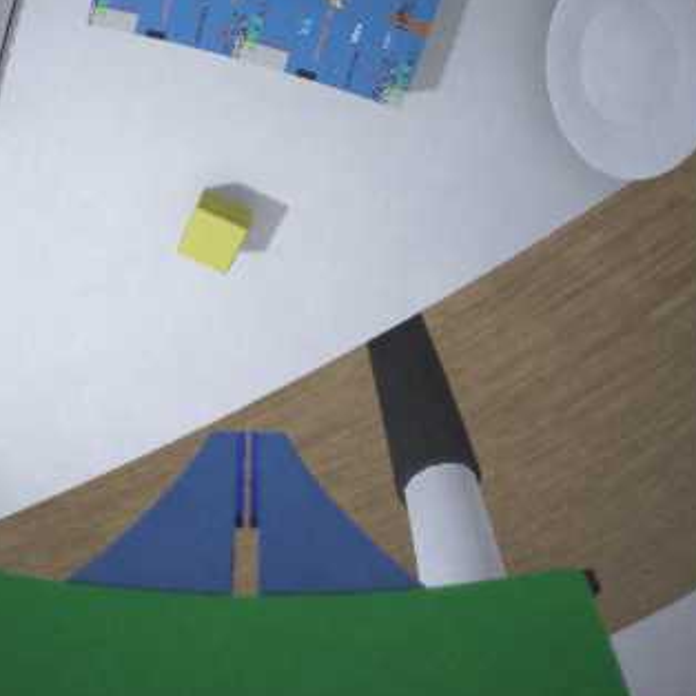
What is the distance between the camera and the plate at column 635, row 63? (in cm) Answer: around 33.6 centimeters
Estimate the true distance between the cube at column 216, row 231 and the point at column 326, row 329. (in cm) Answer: around 13.7 centimeters
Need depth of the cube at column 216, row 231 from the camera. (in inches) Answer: around 13.5 inches
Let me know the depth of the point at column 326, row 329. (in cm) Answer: around 44.4 centimeters
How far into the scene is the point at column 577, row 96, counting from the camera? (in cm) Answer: around 34.4 centimeters
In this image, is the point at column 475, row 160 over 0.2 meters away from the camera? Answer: yes
